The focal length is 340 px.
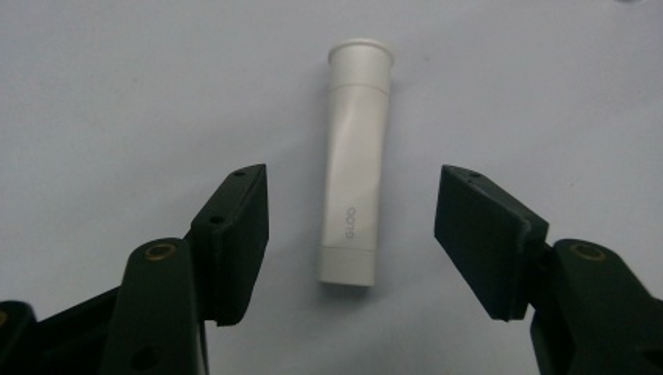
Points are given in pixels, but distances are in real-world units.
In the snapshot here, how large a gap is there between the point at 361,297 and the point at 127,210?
0.335 ft

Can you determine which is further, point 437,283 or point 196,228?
point 437,283

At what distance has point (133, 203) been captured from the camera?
0.460 feet

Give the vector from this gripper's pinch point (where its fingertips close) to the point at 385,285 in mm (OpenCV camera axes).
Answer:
(11, 31, 17)

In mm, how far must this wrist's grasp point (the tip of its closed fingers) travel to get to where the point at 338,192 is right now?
10

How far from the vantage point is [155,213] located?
13.9 centimetres

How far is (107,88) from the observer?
0.500 ft

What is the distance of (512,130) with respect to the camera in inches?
5.50

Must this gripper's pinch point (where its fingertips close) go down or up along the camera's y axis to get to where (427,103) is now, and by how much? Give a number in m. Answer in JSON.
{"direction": "up", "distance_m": 0.042}

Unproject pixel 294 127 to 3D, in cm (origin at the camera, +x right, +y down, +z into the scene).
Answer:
(-1.5, -2.5, 14.4)

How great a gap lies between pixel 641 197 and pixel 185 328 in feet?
0.543

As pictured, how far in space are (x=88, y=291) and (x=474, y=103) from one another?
175 millimetres

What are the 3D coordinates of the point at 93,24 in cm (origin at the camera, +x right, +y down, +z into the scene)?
(-11.3, -7.8, 16.0)

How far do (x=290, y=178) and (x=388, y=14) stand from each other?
0.289ft

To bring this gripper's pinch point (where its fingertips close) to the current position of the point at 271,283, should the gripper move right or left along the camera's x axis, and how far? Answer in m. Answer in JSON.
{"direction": "left", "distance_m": 0.033}

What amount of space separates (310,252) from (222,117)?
0.069 m

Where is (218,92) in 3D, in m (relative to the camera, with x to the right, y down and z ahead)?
(-0.049, -0.042, 0.149)

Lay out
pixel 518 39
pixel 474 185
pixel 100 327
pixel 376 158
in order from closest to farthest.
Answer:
1. pixel 100 327
2. pixel 474 185
3. pixel 376 158
4. pixel 518 39

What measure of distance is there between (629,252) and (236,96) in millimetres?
169

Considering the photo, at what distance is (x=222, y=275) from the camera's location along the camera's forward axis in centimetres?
7.2

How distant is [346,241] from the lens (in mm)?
115

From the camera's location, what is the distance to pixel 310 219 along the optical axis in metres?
0.136

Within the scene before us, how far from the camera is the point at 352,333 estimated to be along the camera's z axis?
0.126m

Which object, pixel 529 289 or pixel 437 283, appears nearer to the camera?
pixel 529 289

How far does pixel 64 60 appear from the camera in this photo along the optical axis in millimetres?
156

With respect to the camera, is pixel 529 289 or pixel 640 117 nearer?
pixel 529 289

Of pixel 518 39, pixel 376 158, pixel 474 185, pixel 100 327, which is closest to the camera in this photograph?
pixel 100 327
